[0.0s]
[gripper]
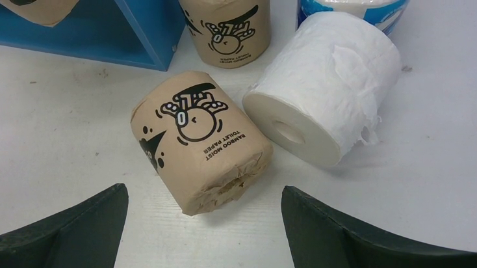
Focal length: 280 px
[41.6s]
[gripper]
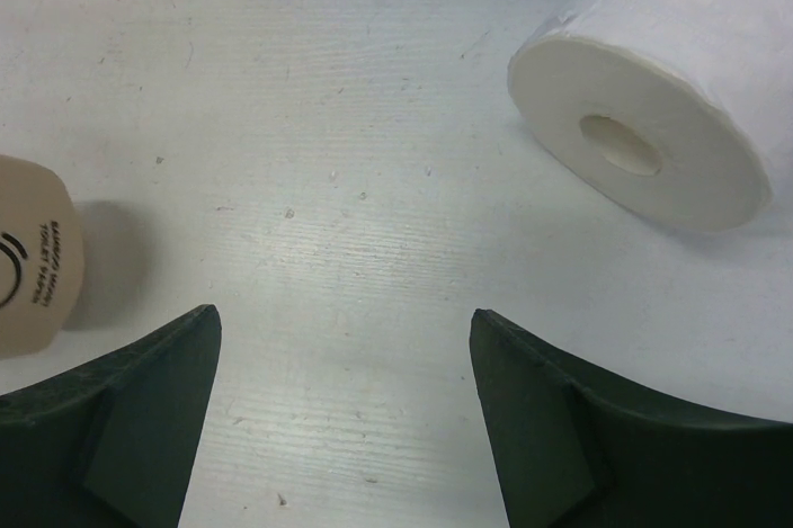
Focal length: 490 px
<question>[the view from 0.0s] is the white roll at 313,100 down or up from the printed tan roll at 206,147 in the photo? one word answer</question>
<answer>up</answer>
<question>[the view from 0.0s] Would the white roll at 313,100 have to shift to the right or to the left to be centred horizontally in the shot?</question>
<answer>left</answer>
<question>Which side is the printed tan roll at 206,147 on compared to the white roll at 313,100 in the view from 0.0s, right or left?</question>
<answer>left</answer>
